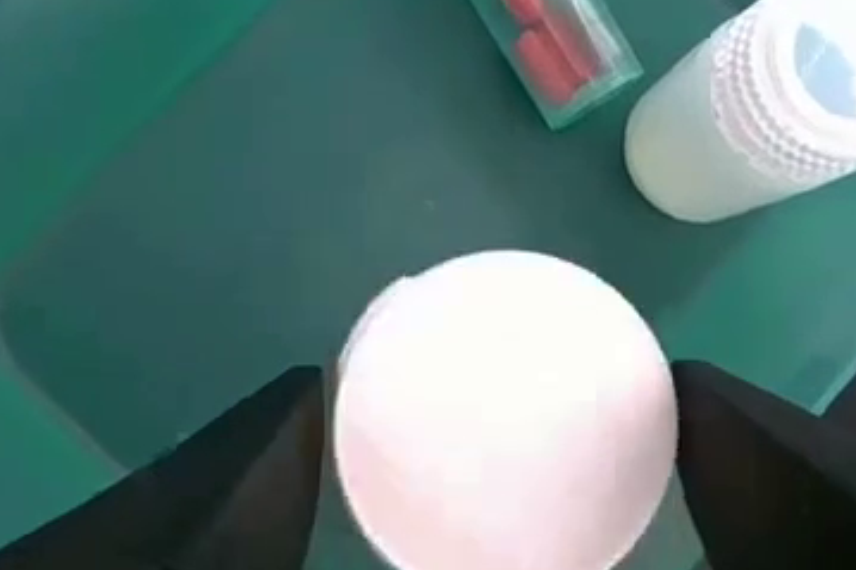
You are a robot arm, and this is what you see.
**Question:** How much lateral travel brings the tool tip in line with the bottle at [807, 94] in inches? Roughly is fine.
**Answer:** 2 to the right

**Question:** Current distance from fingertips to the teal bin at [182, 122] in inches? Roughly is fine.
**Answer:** 4

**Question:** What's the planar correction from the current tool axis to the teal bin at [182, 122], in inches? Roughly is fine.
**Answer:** 3 to the left / 1 up

